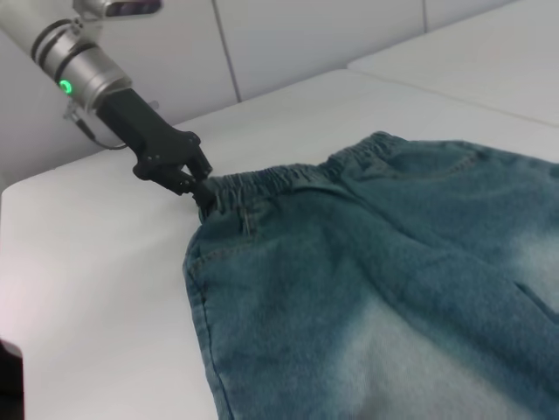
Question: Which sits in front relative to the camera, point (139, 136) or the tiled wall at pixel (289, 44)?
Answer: Point (139, 136).

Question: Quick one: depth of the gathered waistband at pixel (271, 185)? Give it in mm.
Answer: 558 mm.

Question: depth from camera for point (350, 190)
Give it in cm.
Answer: 52.6 cm.

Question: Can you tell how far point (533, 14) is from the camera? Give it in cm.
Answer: 94.7 cm.

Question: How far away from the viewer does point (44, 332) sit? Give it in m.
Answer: 0.464 m.

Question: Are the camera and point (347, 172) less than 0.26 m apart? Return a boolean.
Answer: False

